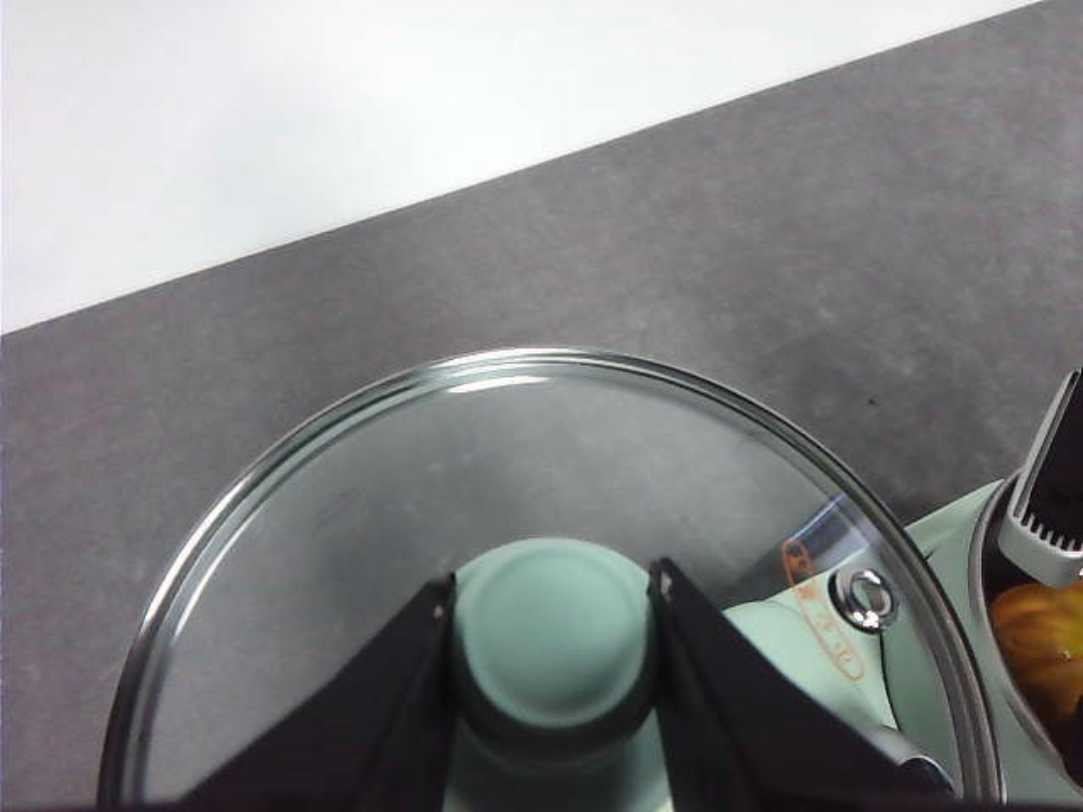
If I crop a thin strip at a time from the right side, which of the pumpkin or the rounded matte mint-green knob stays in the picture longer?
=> the rounded matte mint-green knob
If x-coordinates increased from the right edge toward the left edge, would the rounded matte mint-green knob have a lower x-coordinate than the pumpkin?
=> no
